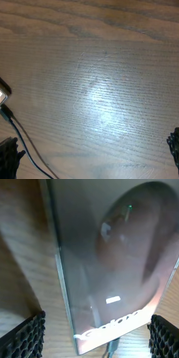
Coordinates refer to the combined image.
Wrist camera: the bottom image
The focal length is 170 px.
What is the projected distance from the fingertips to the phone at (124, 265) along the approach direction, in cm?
The approach depth from the fingertips to the phone at (124, 265) is about 1.3 centimetres.
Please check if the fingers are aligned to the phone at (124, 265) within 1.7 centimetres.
no
